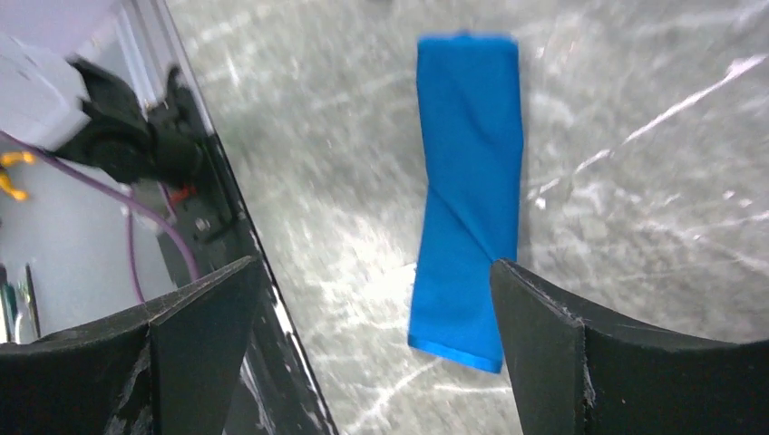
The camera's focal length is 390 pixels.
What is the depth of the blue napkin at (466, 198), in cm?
30.8
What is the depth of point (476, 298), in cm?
29.6
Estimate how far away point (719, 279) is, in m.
0.264
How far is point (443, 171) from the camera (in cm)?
32.2
